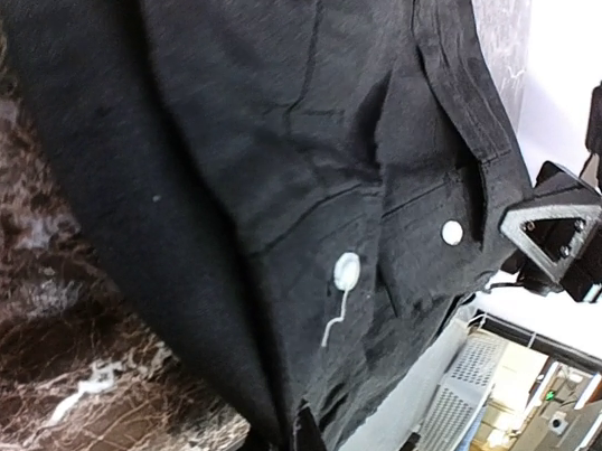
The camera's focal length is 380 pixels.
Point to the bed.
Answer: Not found.
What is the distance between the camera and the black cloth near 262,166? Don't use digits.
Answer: Eleven centimetres.
